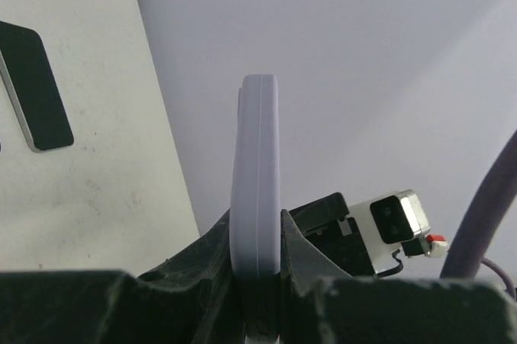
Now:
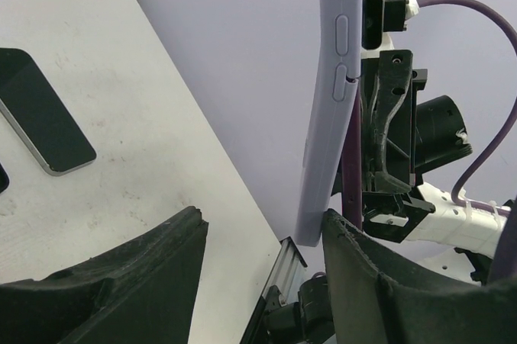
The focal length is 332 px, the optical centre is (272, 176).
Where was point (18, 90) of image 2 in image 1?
[24, 67]
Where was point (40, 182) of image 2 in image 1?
[21, 155]
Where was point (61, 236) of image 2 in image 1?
[28, 208]
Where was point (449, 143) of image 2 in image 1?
moved
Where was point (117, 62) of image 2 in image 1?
[109, 58]
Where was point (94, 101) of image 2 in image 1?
[81, 91]
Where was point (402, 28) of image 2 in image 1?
moved
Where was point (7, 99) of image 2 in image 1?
[13, 74]
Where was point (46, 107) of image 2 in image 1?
[43, 88]
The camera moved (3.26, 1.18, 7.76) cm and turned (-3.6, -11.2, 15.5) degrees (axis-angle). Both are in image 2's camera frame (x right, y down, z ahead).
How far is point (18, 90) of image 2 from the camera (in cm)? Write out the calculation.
Same point in image 1: (24, 67)
Lens distortion: small
Corrected for the turn = (24, 67) rotated by (3.6, 11.2, -15.5) degrees = (90, 114)
Disparity in x = 90 - 18 = 72 px
Pixels from centre = 90 - 272 = -182 px
Depth = (focal length * move right - pixels from centre * move ahead) / disparity = (332 * 3.26 - (-182) * 7.76) / 72 = (1082.32 - (-1412.32)) / 72 = 2494.64 / 72 = 34.6 cm
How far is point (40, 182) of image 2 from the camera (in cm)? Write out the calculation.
Same point in image 1: (21, 155)
Lens distortion: small
Corrected for the turn = (21, 155) rotated by (3.6, 11.2, -15.5) degrees = (111, 190)
Disparity in x = 111 - 40 = 71 px
Pixels from centre = 111 - 272 = -161 px
Depth = (focal length * move right - pixels from centre * move ahead) / disparity = (332 * 3.26 - (-161) * 7.76) / 71 = (1082.32 - (-1249.36)) / 71 = 2331.68 / 71 = 32.8 cm
